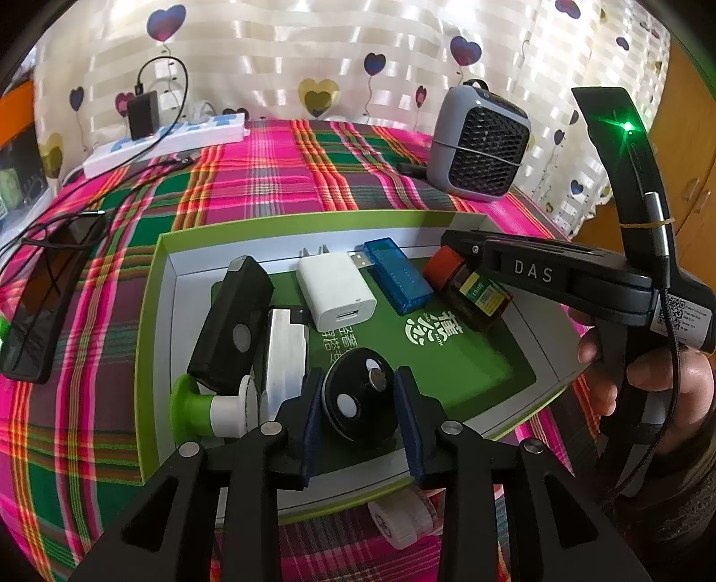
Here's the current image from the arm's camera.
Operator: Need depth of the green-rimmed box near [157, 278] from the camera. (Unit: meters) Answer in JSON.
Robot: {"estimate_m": 0.116}
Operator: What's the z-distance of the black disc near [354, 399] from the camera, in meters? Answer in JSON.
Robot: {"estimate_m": 0.106}
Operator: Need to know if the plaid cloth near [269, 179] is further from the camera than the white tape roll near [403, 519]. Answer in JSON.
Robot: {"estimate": true}
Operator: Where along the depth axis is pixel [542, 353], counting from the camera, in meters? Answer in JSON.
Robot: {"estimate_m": 0.167}
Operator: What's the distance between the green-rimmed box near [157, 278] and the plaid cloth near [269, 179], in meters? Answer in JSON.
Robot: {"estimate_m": 0.159}
